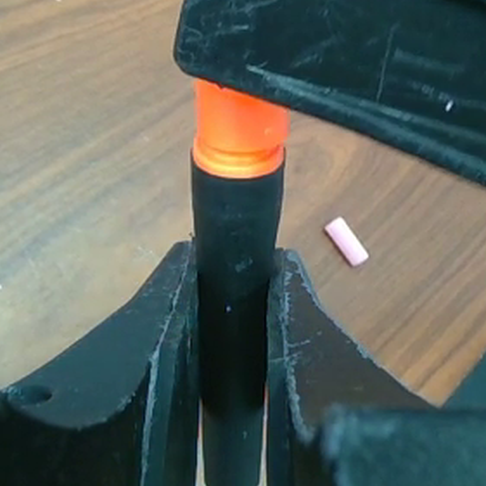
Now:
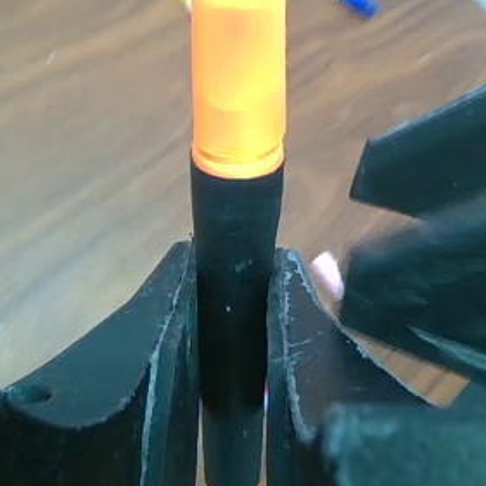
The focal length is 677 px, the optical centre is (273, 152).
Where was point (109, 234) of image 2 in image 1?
[116, 190]
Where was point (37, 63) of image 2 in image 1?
[42, 5]
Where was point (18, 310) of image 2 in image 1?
[18, 267]
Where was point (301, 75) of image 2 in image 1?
hidden
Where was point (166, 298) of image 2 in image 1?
on the gripper
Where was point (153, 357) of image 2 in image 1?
on the gripper
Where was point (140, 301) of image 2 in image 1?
on the gripper
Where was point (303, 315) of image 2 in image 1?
on the gripper
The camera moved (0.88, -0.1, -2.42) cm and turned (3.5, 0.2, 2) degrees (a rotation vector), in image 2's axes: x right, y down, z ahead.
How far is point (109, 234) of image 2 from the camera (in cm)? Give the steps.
Match in image 1: (116, 190)
Lens distortion: small
Without the rotation = (116, 190) rotated by (-3.5, -0.2, -2) degrees = (115, 237)
Disparity in x = 115 - 109 = 6 px, too small to triangulate
Depth: about 39.1 cm
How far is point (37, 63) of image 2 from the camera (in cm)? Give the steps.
Match in image 1: (42, 5)
Lens distortion: small
Without the rotation = (42, 5) rotated by (-3.5, -0.2, -2) degrees = (38, 56)
Disparity in y = 56 - 63 = -7 px, too small to triangulate
Depth: about 42.4 cm
